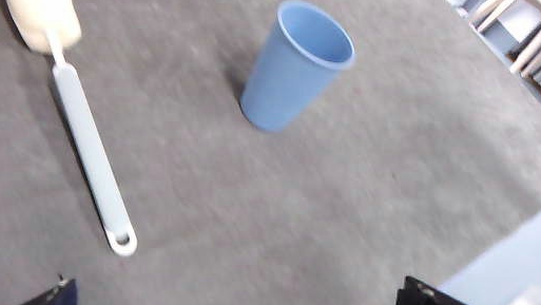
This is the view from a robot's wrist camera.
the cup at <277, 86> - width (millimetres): 70
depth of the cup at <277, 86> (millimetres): 457
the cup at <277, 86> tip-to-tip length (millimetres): 127
